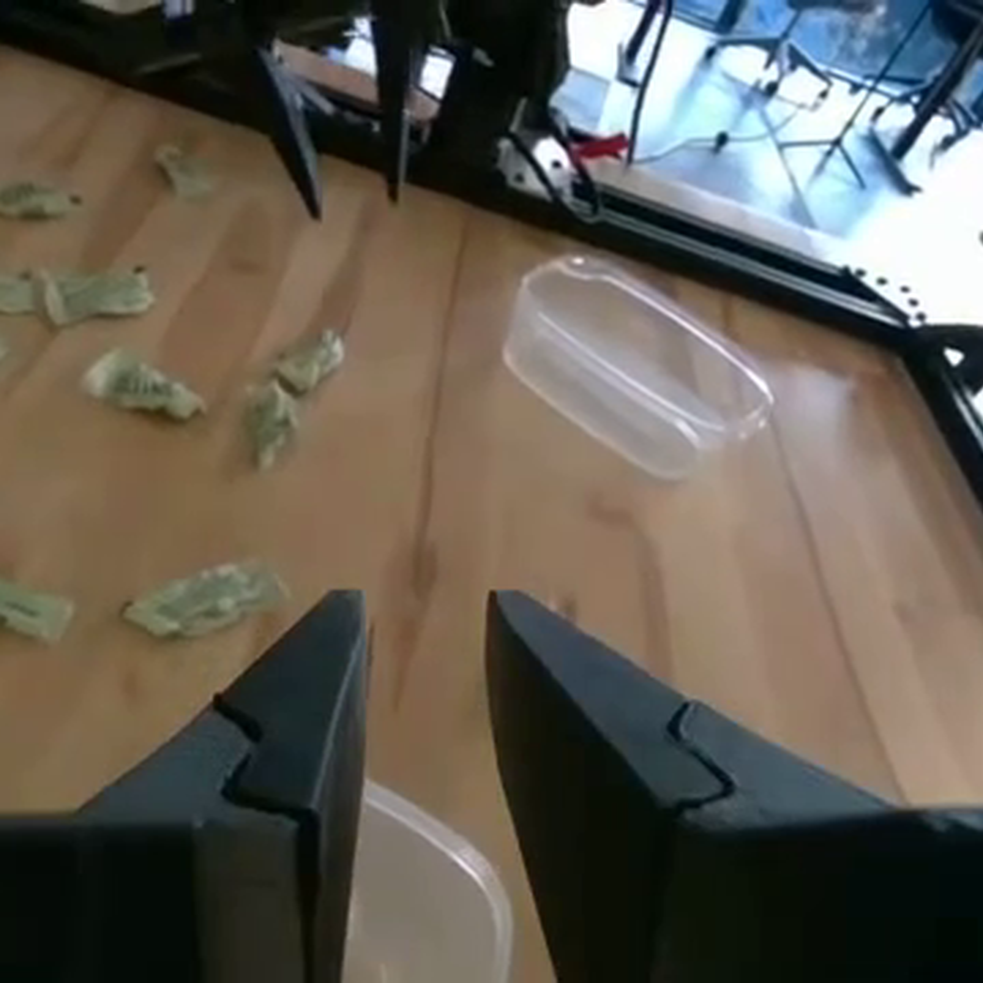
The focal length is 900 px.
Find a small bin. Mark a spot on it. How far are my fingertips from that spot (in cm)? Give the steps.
Where the fingertips would meet: at (449, 638), depth ≈ 10.9 cm
Small bin: at (618, 356), depth ≈ 49.8 cm
Ahead = object depth - fingertip depth = 49.8 - 10.9 = 38.9 cm
Right of the fingertips ≈ 13.2 cm
Down from the fingertips ≈ -9.1 cm
Distance = √(ahead² + right² + down²) = √(38.9² + 13.2² + (-9.1)²) = 42.1 cm
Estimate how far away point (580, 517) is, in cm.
43.4
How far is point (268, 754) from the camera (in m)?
0.07
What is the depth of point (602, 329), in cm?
50.7
